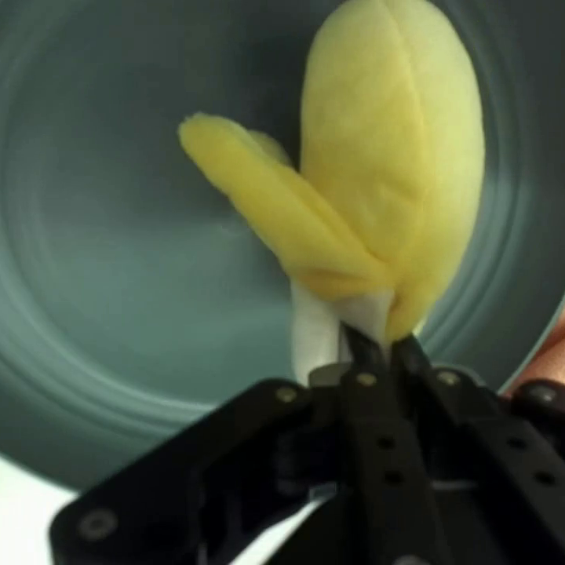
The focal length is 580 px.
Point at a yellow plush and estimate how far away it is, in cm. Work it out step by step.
Position in the image: (362, 220)
Edges: (270, 248), (477, 83)
Span in the image = √((477 - 270)² + (248 - 83)²) = 265 px
Actual span ≈ 6.3 cm
Depth = focal length × actual span / span in the image = 580 × 6.3 / 265 = 13.8 cm
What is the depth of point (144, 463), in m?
0.099
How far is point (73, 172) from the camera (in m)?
0.204
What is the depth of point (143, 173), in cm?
20.8
